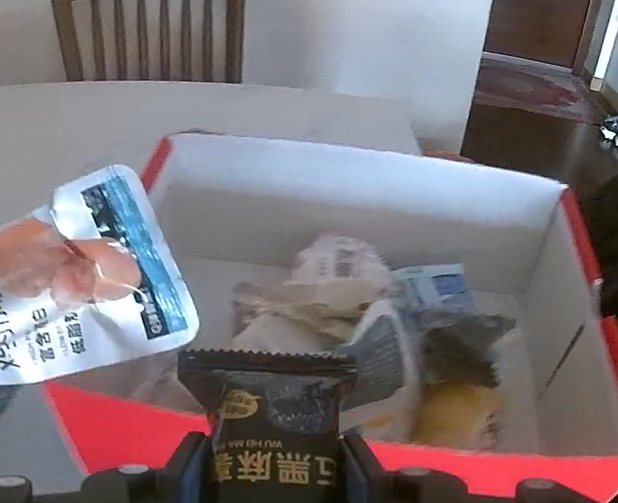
### Tell me how far into the scene the point at <274, 250> sits, measured from the camera.
17.0 inches

### Please identify which of the point at <400, 258> and the point at <335, 73> is nearest the camera.
the point at <400, 258>

### Looking at this photo, would you say the point at <143, 219> is nearer to the camera than the point at <181, 92>?
yes

### I'd like to know which is nearer the camera: the point at <616, 298> or the point at <566, 107>.
the point at <616, 298>

### Could you tell me how far apart the point at <400, 258> and the point at <616, 298> really are?
13.4 inches

### Measure the straight-line distance from the point at <274, 250> to the point at <566, 107>.
100.8 inches

